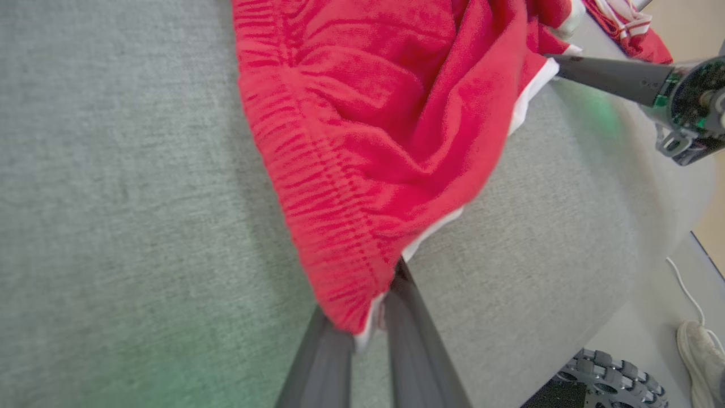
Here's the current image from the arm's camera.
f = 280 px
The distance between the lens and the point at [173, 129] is 8.9 centimeters.
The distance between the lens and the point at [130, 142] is 8.3 centimeters.
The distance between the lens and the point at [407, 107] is 12.0 centimeters.
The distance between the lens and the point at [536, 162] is 16.2 centimeters.
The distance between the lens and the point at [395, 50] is 11.9 centimeters.
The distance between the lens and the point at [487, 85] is 11.8 centimeters.
